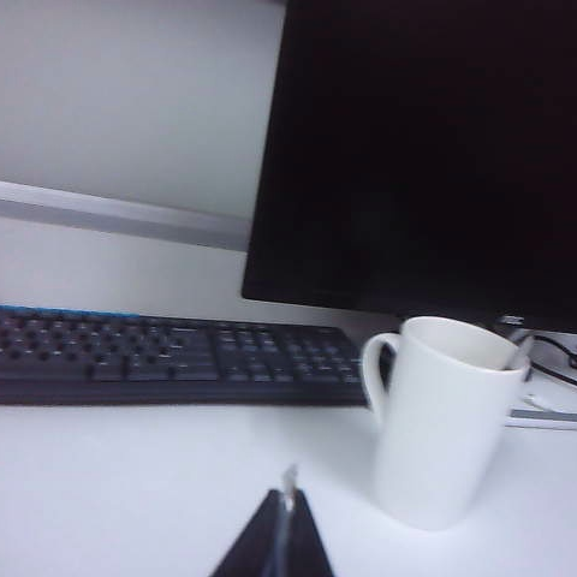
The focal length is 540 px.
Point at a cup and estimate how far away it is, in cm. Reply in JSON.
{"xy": [440, 421], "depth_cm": 32.6}
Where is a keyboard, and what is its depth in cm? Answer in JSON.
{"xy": [153, 358], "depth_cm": 43.5}
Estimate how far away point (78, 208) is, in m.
0.564
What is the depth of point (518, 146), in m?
0.475
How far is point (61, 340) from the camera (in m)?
0.430
